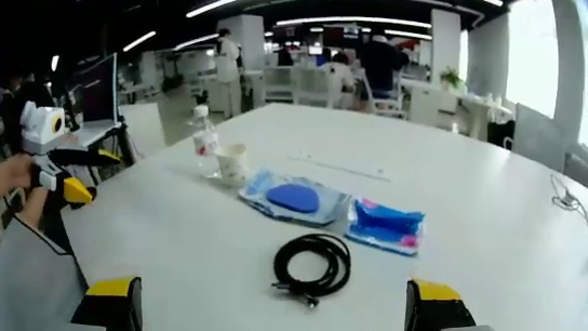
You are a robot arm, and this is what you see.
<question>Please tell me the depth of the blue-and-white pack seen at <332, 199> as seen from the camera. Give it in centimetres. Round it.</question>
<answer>43 centimetres.</answer>
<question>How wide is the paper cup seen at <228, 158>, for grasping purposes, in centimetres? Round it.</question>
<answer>6 centimetres.</answer>
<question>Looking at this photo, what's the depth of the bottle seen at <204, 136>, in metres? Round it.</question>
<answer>0.51 metres.</answer>
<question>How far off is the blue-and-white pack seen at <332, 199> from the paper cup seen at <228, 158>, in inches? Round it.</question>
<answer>9 inches.</answer>
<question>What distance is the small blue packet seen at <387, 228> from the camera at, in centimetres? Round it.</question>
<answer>34 centimetres.</answer>
